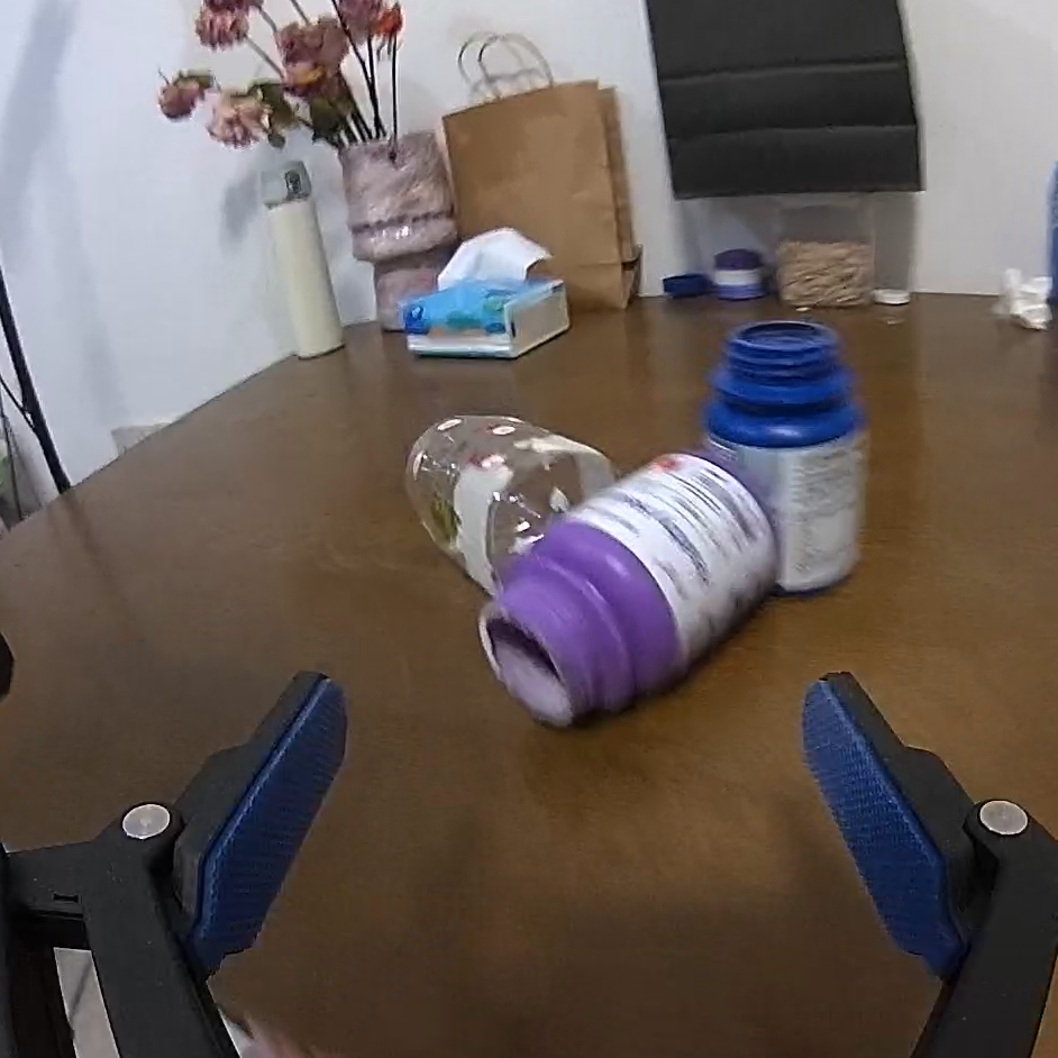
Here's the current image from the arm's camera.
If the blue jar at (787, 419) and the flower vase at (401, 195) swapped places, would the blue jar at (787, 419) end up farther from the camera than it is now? Yes
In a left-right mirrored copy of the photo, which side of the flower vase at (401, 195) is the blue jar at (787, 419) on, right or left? Left
